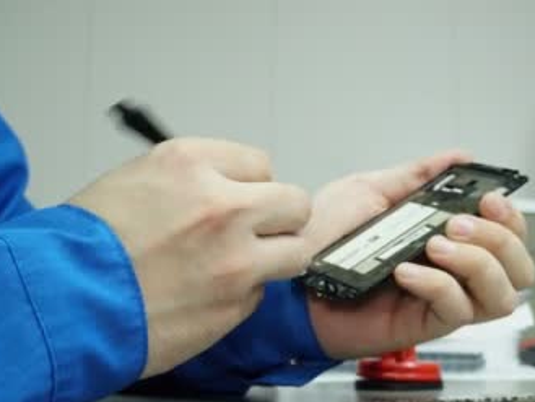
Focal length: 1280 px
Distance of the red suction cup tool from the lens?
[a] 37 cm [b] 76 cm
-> b
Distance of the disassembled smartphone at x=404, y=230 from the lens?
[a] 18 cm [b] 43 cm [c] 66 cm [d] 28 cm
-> c
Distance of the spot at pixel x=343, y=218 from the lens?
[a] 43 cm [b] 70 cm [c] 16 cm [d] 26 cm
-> b
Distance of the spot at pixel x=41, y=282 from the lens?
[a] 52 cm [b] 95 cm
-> a
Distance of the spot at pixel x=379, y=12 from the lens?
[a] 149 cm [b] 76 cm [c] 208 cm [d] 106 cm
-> d
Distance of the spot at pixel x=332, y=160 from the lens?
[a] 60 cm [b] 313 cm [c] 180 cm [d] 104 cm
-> d
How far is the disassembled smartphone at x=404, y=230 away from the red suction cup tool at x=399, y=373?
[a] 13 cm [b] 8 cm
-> a
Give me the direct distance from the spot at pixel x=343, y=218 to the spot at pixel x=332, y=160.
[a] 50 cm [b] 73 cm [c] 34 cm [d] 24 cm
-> c
